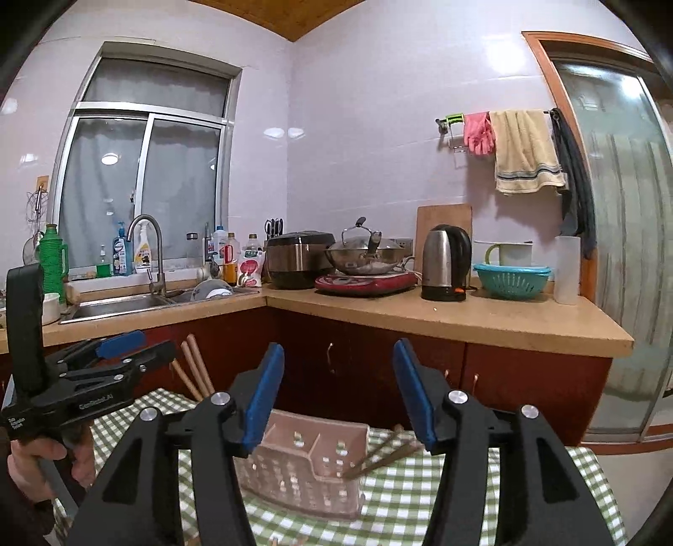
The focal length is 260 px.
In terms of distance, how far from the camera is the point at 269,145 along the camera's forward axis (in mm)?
1553

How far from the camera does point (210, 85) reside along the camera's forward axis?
129.3 cm

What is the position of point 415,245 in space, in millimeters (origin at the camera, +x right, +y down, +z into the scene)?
(347, -173, 1125)

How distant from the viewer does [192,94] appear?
4.011 ft

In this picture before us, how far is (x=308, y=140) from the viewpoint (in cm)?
152.5

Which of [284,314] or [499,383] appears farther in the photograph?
[284,314]

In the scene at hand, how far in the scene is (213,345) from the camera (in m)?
0.80

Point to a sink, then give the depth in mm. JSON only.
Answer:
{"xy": [122, 304], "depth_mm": 782}

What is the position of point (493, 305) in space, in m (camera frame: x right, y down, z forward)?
(0.449, 0.063, 0.651)

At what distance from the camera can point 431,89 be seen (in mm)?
958

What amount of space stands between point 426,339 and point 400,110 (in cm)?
115.1

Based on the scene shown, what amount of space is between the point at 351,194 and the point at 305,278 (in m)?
0.58

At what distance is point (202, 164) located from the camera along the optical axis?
1.40 meters

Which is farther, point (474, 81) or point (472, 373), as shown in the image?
point (474, 81)

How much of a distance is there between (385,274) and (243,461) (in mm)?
771

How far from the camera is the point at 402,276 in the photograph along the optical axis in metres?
0.93

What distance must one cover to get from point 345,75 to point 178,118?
1.09 meters
